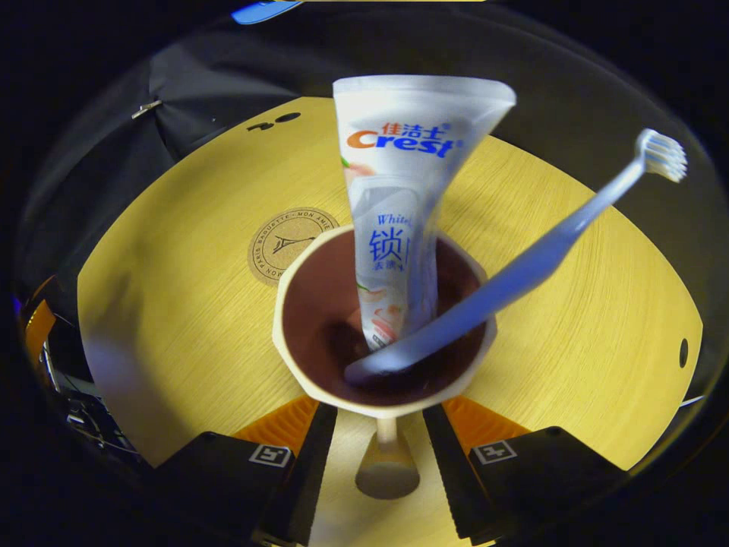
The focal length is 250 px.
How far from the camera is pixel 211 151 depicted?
358 mm

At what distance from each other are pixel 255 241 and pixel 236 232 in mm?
34

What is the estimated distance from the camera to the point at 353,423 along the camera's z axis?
0.441ft

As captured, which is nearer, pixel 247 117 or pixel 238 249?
pixel 238 249

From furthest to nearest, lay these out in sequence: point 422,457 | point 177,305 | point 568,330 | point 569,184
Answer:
point 569,184
point 177,305
point 568,330
point 422,457

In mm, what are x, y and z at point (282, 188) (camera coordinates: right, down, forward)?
(-96, -112, 254)

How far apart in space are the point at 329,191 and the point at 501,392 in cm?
25.7

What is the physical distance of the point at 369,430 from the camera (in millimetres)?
131

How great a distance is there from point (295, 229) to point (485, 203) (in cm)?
18.6

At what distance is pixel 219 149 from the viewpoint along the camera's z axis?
35.5 cm

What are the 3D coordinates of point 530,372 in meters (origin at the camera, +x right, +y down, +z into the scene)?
(0.120, 0.082, 0.133)

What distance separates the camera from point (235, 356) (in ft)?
0.54

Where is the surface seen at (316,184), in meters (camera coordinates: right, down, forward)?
(-0.054, -0.112, 0.250)

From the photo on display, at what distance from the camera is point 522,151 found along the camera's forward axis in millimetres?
251

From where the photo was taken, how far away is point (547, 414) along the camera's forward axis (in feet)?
0.37

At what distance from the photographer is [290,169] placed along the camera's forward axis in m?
0.27

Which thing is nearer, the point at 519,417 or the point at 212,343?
the point at 519,417

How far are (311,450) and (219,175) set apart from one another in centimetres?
39.3

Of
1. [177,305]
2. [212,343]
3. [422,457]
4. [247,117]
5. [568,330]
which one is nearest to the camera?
[422,457]

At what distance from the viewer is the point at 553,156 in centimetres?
22.9

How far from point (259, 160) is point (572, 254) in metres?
0.41

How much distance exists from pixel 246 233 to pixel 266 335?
0.399ft

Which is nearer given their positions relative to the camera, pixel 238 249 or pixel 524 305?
pixel 524 305
